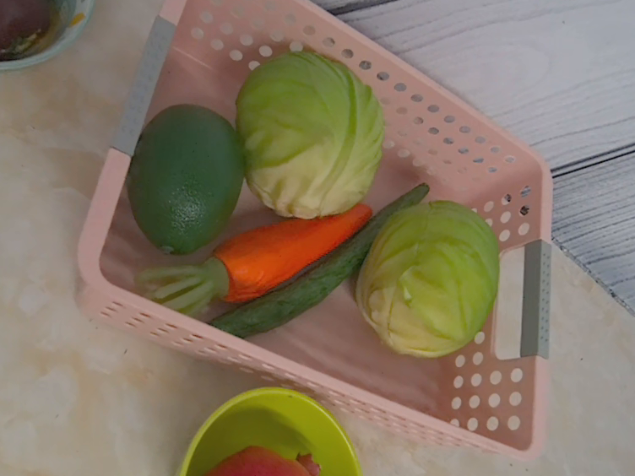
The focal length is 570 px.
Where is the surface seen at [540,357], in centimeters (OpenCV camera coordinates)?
(13.2, 6.9, 37.3)

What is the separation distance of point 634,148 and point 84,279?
1.448 feet

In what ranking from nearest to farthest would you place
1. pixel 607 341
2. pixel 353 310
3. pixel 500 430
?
pixel 500 430 → pixel 353 310 → pixel 607 341

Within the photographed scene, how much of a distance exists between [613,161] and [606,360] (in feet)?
0.566

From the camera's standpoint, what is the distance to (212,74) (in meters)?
0.391

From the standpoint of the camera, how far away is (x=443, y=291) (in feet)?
1.142

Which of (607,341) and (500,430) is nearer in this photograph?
(500,430)

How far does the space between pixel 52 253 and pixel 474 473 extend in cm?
32.9

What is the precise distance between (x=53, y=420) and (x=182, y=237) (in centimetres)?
11.4

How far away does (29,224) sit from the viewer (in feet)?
0.974

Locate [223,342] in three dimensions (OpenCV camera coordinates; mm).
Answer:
(-46, 47, 266)

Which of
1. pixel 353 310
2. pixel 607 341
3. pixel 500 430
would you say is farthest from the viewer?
pixel 607 341

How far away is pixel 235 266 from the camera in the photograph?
33.0 centimetres

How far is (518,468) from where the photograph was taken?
1.507ft

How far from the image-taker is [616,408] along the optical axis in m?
0.550

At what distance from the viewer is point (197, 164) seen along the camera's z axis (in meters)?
0.305

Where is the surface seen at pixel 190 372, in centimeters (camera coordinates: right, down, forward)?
(-7.7, 7.6, 32.7)

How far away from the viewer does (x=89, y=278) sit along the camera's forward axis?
0.235 m

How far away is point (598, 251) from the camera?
577 millimetres

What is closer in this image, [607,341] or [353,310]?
[353,310]

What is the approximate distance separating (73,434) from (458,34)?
384 mm

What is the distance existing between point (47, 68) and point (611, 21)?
380 mm
